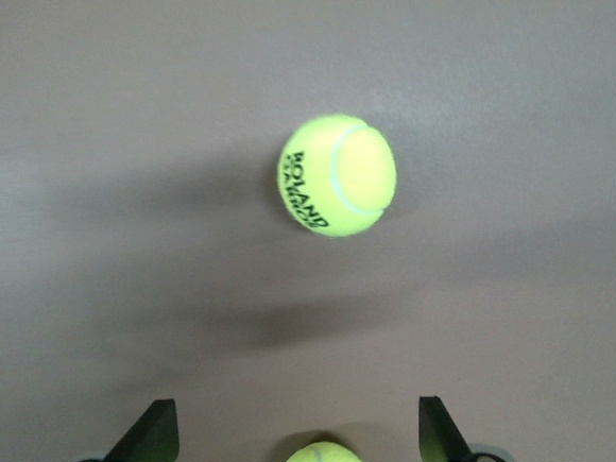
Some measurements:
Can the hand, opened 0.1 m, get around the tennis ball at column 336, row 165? yes
